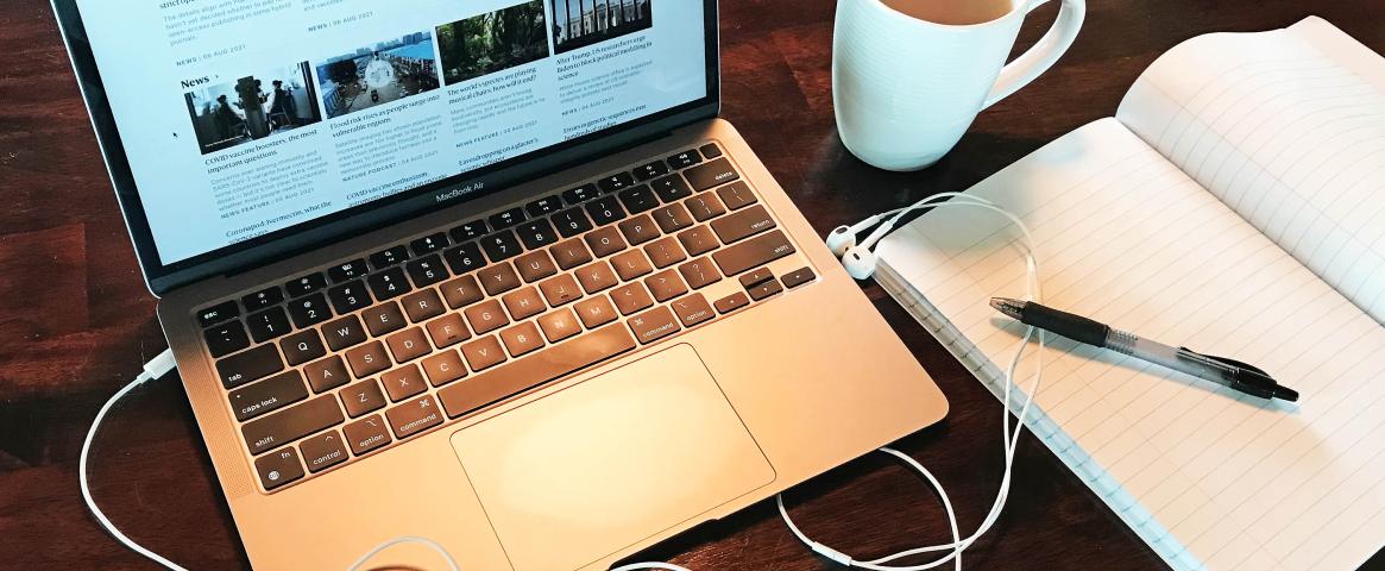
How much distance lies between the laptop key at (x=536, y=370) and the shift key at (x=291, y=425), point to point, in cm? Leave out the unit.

10.8

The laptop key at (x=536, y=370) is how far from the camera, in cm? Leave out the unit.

72.9

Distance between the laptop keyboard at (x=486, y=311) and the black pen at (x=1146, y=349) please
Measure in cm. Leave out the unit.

30.1

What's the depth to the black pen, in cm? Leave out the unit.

75.1

